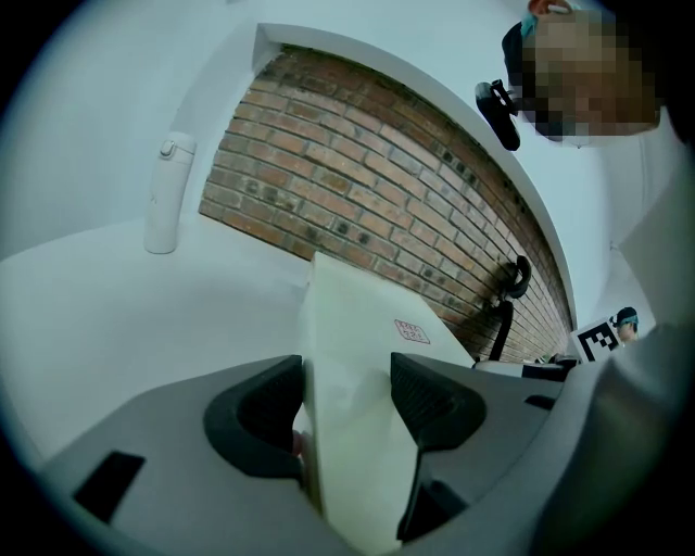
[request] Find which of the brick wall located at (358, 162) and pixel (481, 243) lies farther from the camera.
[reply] Pixel (481, 243)
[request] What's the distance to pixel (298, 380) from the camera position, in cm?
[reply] 8.4 cm
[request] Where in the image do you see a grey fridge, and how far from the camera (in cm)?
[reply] I can't answer that: there isn't a grey fridge in the photo.
